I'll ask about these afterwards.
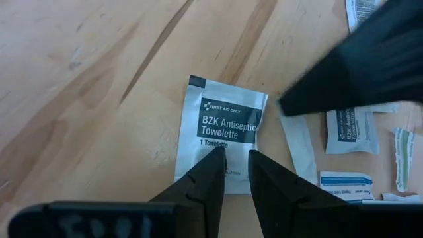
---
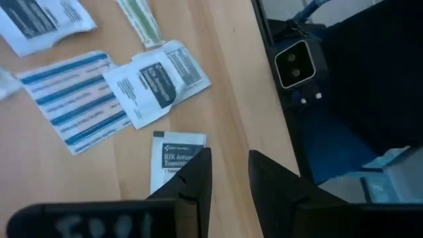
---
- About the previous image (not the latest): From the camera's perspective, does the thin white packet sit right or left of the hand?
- right
